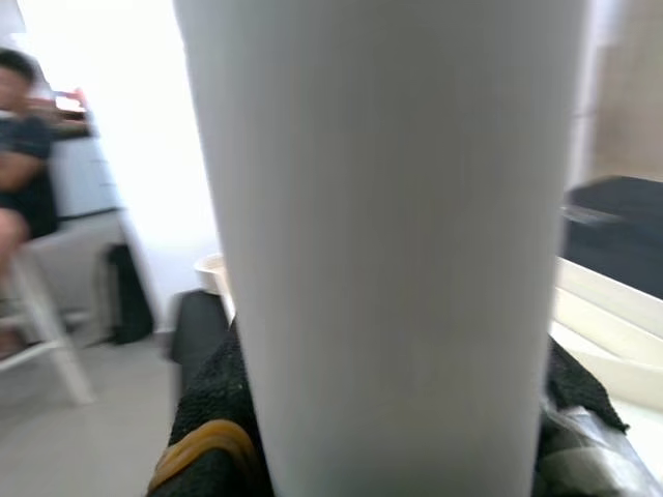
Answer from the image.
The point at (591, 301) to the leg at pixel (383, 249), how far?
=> approx. 36.1 centimeters
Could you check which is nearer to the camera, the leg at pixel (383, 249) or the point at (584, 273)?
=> the leg at pixel (383, 249)
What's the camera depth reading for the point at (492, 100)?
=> approx. 4.5 centimeters
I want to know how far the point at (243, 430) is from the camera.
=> approx. 6.4 centimeters
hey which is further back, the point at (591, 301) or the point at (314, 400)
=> the point at (591, 301)
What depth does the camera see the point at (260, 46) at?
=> approx. 4.5 centimeters
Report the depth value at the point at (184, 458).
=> approx. 6.1 centimeters
